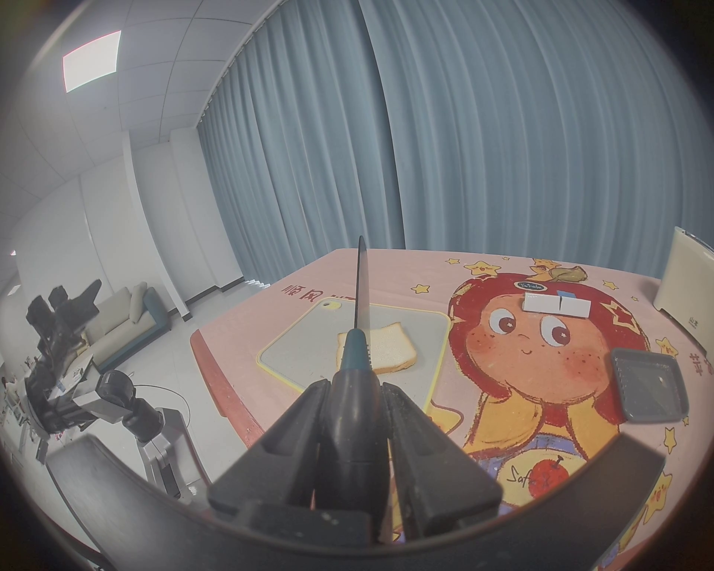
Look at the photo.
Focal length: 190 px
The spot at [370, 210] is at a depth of 1129 mm.
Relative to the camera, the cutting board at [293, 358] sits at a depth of 263 mm.
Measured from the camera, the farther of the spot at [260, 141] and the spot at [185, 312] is the spot at [185, 312].
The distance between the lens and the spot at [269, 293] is 501 mm.
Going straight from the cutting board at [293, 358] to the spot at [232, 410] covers 111 mm.
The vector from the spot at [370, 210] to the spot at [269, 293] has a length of 855 mm.
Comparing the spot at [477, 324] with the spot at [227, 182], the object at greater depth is the spot at [227, 182].
